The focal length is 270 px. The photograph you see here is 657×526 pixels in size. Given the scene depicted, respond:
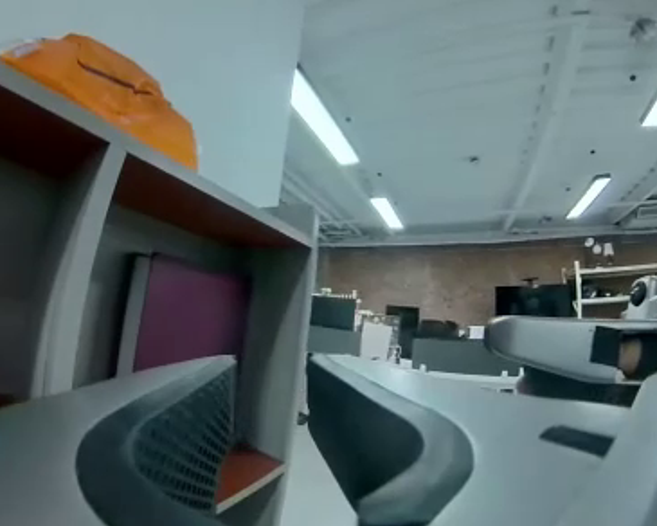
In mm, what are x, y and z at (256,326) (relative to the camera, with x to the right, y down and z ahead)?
(-95, 89, 361)

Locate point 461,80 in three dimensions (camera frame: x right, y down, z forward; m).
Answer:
(1.114, -1.384, 1.794)

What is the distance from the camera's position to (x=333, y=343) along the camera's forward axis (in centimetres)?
261.6

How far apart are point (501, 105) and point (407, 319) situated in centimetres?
378.4

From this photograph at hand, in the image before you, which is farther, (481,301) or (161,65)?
(481,301)

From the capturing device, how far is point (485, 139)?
2.539m

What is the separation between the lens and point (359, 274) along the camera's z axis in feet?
18.199

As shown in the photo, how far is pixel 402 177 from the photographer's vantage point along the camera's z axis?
11.376 feet

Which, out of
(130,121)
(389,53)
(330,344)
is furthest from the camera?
(330,344)

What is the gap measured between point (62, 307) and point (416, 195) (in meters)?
4.278

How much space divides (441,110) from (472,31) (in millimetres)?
843

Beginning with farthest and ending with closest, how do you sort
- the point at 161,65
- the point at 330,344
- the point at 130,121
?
the point at 330,344
the point at 161,65
the point at 130,121

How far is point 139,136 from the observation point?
0.142m

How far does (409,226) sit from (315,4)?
433.8cm

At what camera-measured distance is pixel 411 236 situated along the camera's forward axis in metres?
5.200

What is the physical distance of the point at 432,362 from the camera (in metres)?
2.204

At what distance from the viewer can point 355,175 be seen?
340.2 centimetres

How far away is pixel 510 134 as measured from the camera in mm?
2399

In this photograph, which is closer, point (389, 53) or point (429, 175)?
point (389, 53)

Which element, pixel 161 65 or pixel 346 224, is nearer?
pixel 161 65

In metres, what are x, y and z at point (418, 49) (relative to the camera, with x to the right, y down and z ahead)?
(0.699, -1.462, 1.555)

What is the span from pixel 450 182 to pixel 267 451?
3876mm

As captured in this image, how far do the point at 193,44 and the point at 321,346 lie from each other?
2.615 meters
